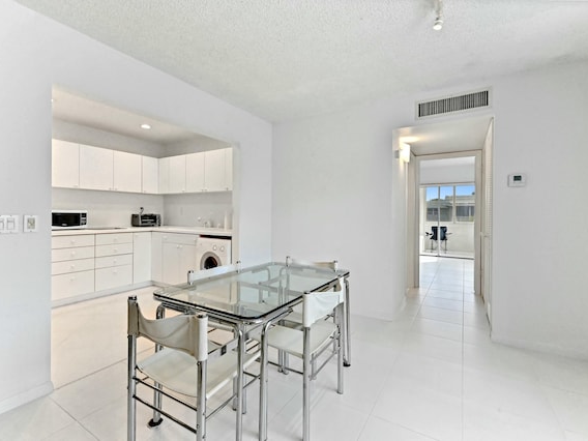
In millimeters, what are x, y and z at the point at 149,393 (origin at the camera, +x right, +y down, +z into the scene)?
(-968, 1162, 1952)

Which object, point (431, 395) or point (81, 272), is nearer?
point (431, 395)

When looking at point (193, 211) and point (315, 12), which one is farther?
point (193, 211)

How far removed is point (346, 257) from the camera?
3.65 m

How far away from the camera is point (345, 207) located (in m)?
3.63

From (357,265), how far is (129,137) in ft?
14.1

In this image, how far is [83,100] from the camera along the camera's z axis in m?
3.41

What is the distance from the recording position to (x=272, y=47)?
225cm

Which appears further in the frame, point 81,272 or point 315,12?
point 81,272

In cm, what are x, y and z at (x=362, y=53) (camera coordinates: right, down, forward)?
(55, -134, 234)

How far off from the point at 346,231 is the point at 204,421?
108 inches

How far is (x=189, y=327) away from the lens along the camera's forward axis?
3.93 ft

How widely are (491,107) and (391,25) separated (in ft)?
4.76

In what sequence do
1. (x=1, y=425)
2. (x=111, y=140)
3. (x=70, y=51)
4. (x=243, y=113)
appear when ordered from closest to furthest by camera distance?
(x=1, y=425) < (x=70, y=51) < (x=243, y=113) < (x=111, y=140)

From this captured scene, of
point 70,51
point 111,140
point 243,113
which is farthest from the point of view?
point 111,140

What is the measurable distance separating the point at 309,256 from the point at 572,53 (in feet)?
10.2

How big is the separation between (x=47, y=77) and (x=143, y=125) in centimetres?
252

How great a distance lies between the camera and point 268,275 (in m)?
2.37

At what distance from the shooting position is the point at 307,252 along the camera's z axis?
12.8ft

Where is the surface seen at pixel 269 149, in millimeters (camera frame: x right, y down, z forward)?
(-345, -1004, 4128)

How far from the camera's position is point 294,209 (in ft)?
13.1

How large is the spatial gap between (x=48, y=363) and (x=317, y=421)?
1820mm

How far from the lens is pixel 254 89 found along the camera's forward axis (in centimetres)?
304
